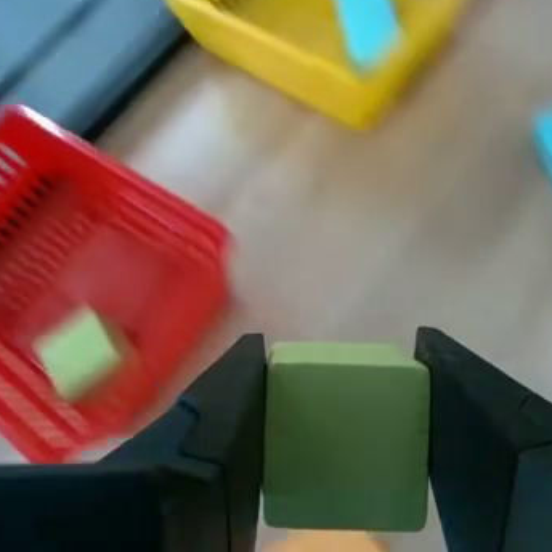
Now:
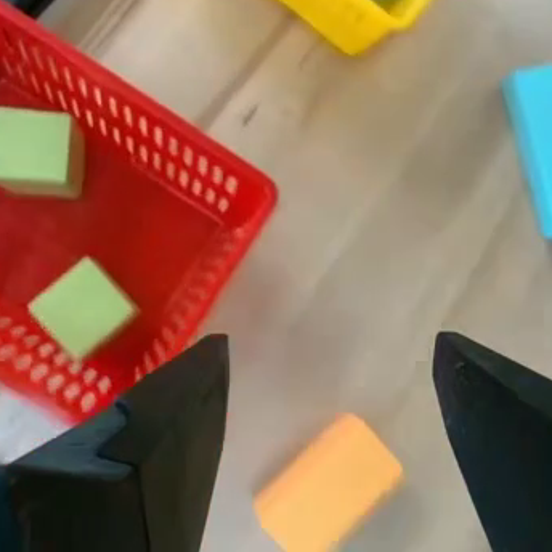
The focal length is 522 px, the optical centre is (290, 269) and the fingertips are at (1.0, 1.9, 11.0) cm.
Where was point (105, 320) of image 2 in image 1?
[93, 366]
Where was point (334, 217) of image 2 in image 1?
[340, 278]
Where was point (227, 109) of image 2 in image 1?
[242, 192]
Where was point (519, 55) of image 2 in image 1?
out of view
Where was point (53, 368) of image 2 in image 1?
[46, 412]
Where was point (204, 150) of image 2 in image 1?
[172, 208]
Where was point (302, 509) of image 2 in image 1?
out of view
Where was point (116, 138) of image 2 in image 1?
[134, 220]
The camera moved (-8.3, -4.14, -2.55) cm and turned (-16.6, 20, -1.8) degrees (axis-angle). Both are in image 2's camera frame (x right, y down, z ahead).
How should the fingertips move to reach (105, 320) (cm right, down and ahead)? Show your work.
In image 1: (93, 366)
Lens distortion: small
Corrected for the turn = (93, 366) rotated by (16.6, -20, 1.8) degrees = (-156, 206)
Disparity in x = -156 − 105 = -261 px
Pixels from centre = -156 − 290 = -446 px
Depth = (focal length × move right − pixels from centre × move ahead) ÷ disparity = (522 × (-8.3) − (-446) × (-2.55)) ÷ (-261) = (-4332.6 − 1137.3) ÷ (-261) = -5469.9 ÷ (-261) = 21.0 cm
Right of the camera = (x − centre x) × depth ÷ focal length = (105 − 290) × 21.0 ÷ 522 = -7.4 cm
Down from the camera = (y − centre y) × depth ÷ focal length = (320 − 269) × 21.0 ÷ 522 = 2.1 cm
Offset = (right, down, depth) − fingertips = (-7.4, 2.1, 21.0) − (1.0, 1.9, 11.0) = (-8.4, 0.2, 10.0) cm
Between the fingers? no
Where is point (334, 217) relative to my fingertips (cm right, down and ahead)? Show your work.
In image 1: (340, 278)
Lens distortion: small
Corrected for the turn = (340, 278) rotated by (16.6, -20, 1.8) degrees = (154, 118)
Disparity in x = 154 − 334 = -180 px
Pixels from centre = 154 − 290 = -136 px
Depth = (focal length × move right − pixels from centre × move ahead) ÷ disparity = (522 × (-8.3) − (-136) × (-2.55)) ÷ (-180) = (-4332.6 − 346.8) ÷ (-180) = -4679.4 ÷ (-180) = 26.0 cm
Right of the camera = (x − centre x) × depth ÷ focal length = (334 − 290) × 26.0 ÷ 522 = 2.2 cm
Down from the camera = (y − centre y) × depth ÷ focal length = (217 − 269) × 26.0 ÷ 522 = -2.6 cm
Offset = (right, down, depth) − fingertips = (2.2, -2.6, 26.0) − (1.0, 1.9, 11.0) = (1.2, -4.5, 15.0) cm
Between the fingers? no
